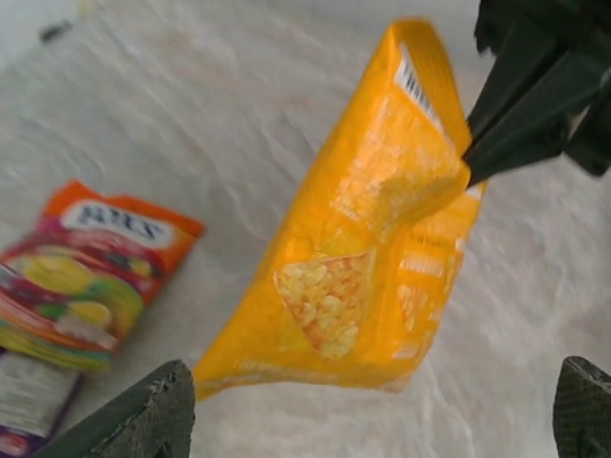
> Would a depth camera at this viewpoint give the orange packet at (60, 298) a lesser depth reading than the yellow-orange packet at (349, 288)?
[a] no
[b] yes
a
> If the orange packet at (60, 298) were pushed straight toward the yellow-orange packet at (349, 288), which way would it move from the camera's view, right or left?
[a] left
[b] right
b
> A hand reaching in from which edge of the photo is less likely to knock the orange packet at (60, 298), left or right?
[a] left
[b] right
b
